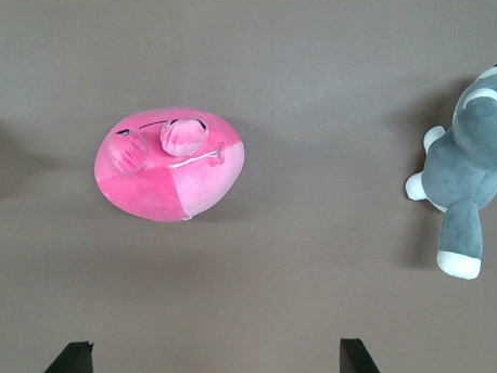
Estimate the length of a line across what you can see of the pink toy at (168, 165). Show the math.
Physical size ≈ 14.4 cm
Opposite edges: (156, 220), (181, 107)
Size in the image = sqrt((181 - 156)^2 + (220 - 107)^2) = 116 px
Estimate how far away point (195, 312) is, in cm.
65.3
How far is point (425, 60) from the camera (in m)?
0.596
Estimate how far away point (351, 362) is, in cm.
13.4
